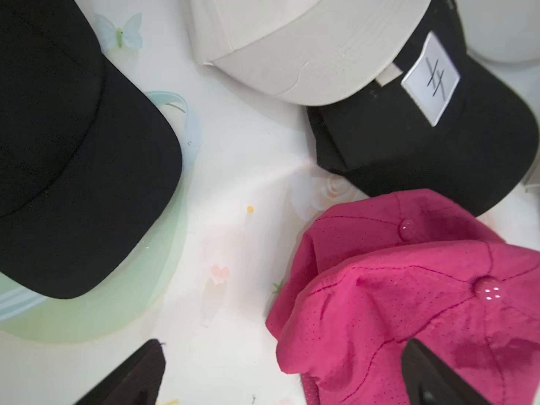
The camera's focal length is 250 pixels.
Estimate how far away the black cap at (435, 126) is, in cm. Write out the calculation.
Actual size: about 16.4 cm
Opposite edges: (362, 190), (493, 76)
Apparent size = sqrt((493 - 362)^2 + (190 - 76)^2) = 174 px
Distance from the camera = focal length * actual size / apparent size = 250 * 16.4 / 174 = 23.6 cm
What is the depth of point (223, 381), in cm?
22.1
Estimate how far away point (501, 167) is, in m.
0.23
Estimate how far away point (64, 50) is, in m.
0.18
